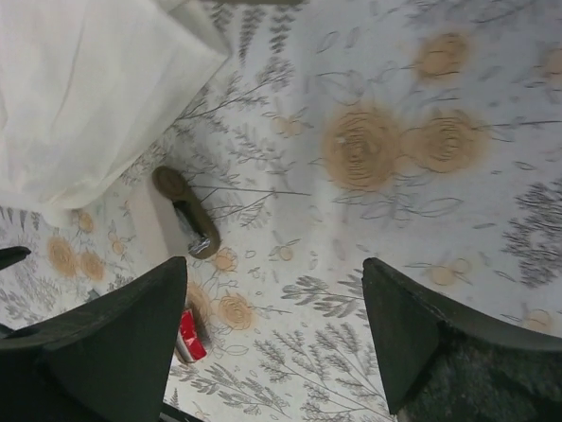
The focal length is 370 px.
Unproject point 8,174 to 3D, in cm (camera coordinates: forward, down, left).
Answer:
(26.4, -2.7, 19.9)

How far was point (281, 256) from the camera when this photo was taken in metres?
0.23

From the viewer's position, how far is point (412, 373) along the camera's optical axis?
0.312 ft

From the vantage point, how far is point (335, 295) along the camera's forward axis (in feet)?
0.72

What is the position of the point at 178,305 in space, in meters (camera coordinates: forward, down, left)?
(0.136, 0.035, 0.038)

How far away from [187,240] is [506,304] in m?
0.18

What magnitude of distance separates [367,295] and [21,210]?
346 millimetres

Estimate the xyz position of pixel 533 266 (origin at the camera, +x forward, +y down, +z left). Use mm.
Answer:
(172, 26, -118)

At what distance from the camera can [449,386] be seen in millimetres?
75

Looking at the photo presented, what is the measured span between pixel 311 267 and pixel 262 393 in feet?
0.37

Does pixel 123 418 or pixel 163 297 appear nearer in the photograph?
pixel 123 418

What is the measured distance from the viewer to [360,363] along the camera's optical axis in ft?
0.74

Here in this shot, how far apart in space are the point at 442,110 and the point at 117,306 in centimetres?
15.9

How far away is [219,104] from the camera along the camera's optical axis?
22.4 centimetres

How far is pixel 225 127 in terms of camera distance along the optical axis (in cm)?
22.6

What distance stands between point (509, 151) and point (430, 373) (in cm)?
12.4

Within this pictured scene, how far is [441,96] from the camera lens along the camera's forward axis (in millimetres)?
172

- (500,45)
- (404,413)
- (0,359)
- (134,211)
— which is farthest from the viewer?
(134,211)

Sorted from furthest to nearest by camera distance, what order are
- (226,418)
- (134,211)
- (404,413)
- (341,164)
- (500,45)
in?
(226,418), (134,211), (341,164), (500,45), (404,413)

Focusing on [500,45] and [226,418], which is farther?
[226,418]

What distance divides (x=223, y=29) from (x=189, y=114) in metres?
0.05

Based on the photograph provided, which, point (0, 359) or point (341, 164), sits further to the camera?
point (341, 164)

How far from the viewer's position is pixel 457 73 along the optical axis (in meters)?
0.17
